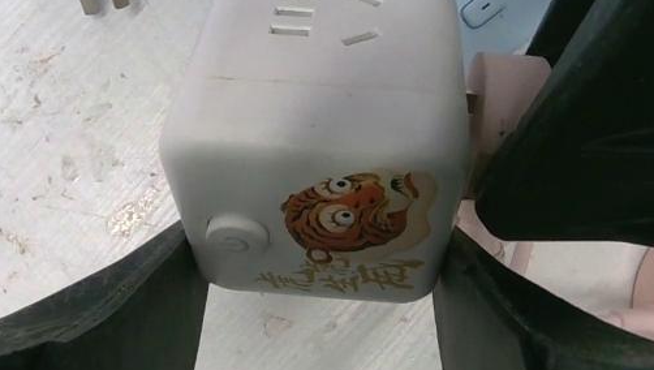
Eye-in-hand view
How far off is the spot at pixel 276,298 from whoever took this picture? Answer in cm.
Approx. 25.2 centimetres.

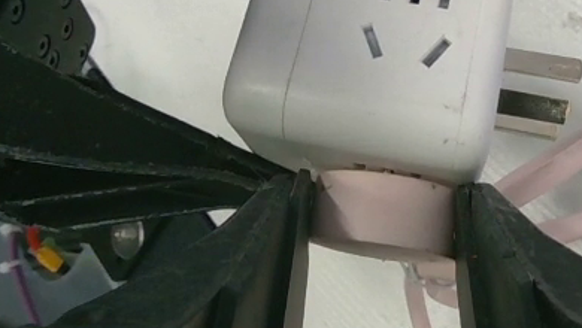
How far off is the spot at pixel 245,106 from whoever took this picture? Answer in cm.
Approx. 13.9 centimetres.

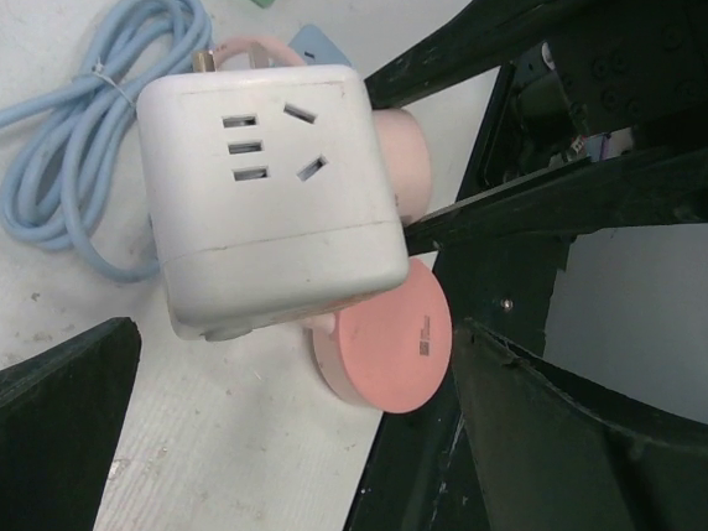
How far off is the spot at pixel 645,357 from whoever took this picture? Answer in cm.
Approx. 56.2 centimetres.

